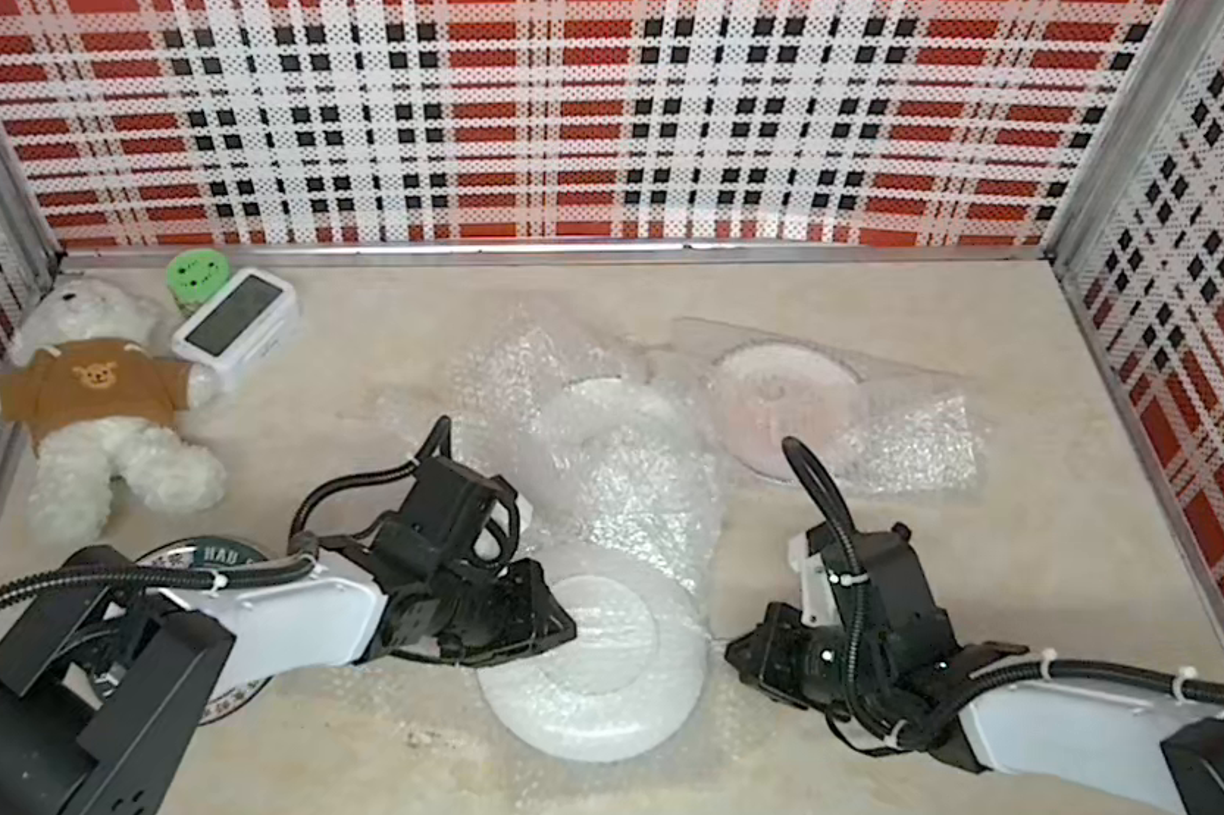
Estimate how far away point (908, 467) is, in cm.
99.9
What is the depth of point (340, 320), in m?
1.185
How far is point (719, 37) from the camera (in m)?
1.082
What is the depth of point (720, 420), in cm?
103.6
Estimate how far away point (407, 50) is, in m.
1.087
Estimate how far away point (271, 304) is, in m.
1.133
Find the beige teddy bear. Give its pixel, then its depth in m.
(108, 404), 1.024 m
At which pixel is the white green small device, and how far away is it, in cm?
(224, 337), 110.0 cm
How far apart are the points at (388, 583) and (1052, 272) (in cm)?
91.2
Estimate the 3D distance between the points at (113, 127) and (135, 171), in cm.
6.4
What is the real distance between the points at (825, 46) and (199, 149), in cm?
67.1
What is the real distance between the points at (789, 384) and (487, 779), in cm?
49.8
